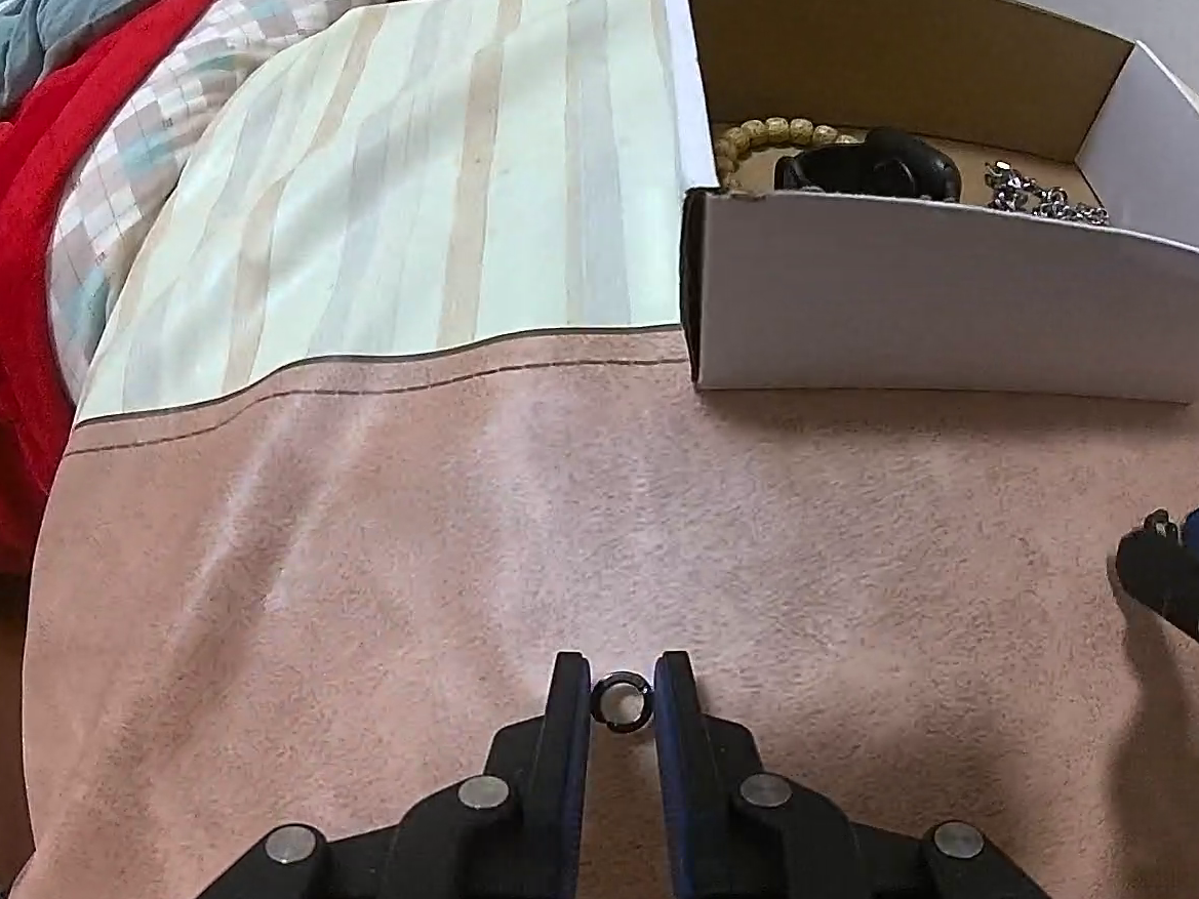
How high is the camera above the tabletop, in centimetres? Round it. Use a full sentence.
The camera is 14 centimeters above the tabletop.
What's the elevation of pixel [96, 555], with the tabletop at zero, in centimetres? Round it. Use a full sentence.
Measured up from the tabletop, pixel [96, 555] is at 0 centimeters.
